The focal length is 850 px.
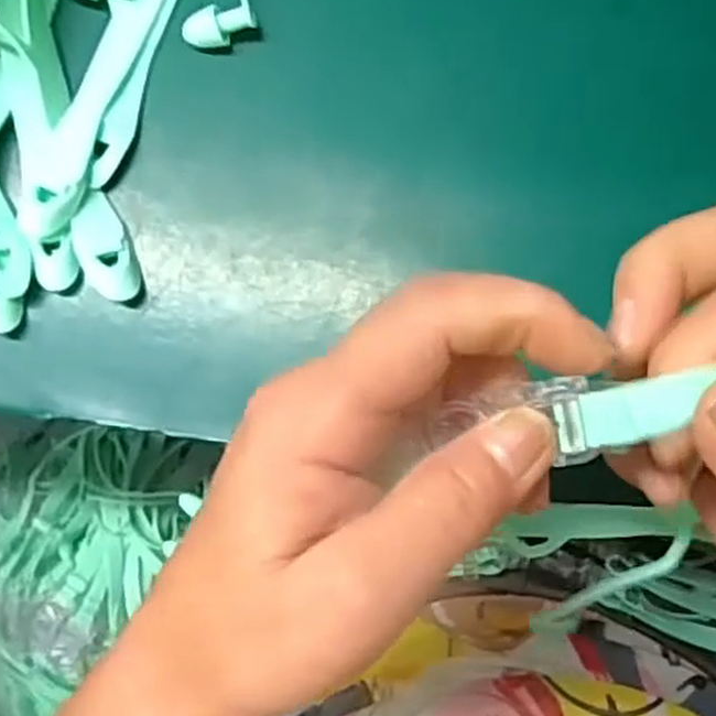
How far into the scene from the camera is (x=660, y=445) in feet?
0.557

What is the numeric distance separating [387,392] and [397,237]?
142mm

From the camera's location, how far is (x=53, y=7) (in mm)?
308

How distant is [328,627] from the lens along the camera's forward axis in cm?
16.4

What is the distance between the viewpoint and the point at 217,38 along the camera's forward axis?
0.300 metres

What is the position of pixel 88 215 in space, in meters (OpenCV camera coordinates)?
(-0.084, -0.043, 0.298)

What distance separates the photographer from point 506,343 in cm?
17.2

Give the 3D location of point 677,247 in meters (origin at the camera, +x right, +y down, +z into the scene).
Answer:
(0.070, -0.024, 0.183)

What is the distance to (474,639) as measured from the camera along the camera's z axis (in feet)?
1.148

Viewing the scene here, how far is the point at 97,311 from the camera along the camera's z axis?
0.303 meters

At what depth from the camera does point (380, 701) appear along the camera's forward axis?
347mm

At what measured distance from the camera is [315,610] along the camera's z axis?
16.4cm

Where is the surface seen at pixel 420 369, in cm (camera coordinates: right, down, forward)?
(1.3, 0.3, 17.0)
